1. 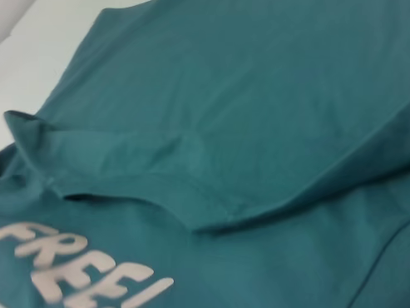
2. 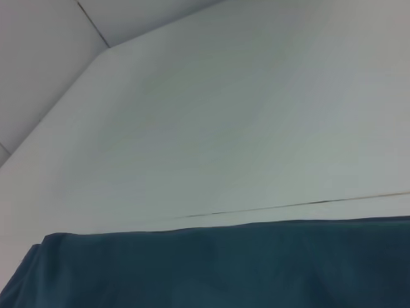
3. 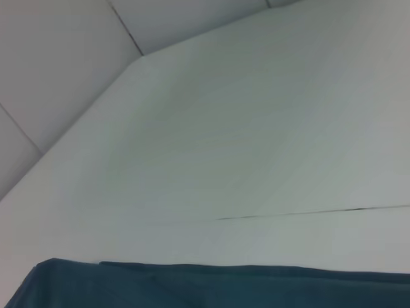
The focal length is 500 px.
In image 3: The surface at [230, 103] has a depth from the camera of 73 cm.
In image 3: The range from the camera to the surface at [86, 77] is 112 cm.
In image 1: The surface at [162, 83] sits 49 cm from the camera.
